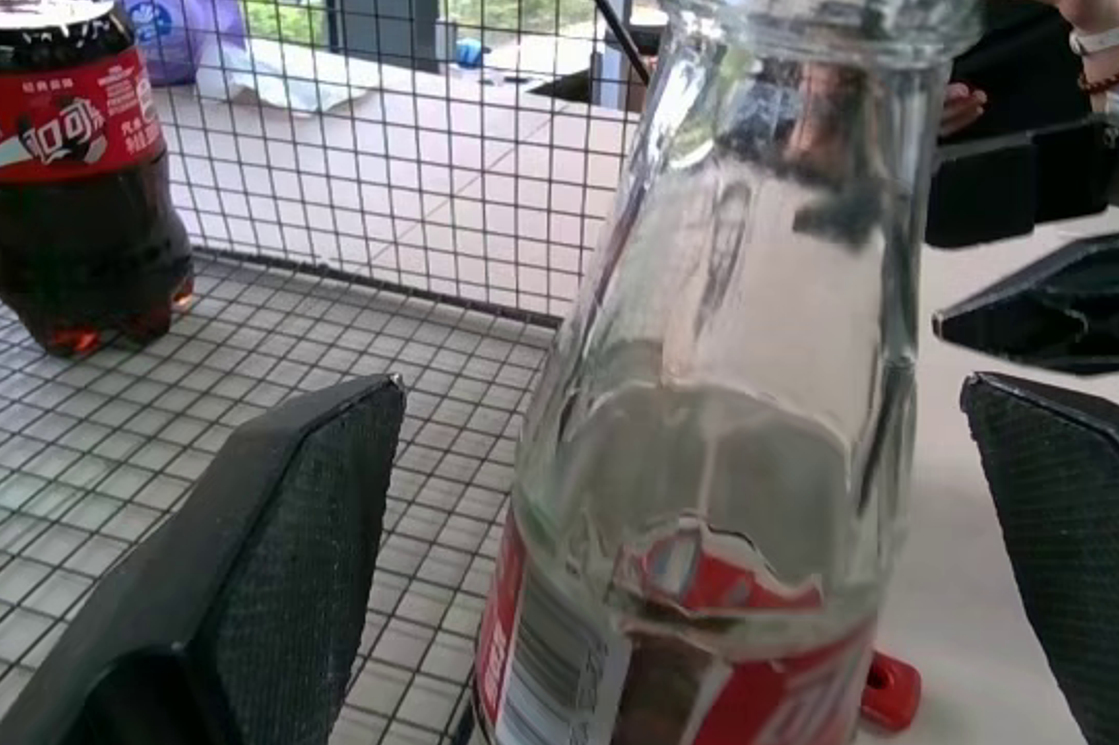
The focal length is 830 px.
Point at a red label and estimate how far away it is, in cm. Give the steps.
Pixel: (79, 120)
Opposite edges: (45, 74), (61, 178)
Span in pixels = √((61 − 45)² + (178 − 74)²) = 105 px
Real span ≈ 3.0 cm
Distance = focal length × real span ÷ span in pixels = 830 × 3.0 ÷ 105 = 23.7 cm
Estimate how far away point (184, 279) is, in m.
0.303
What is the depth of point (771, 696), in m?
0.085
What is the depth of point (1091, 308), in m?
0.129
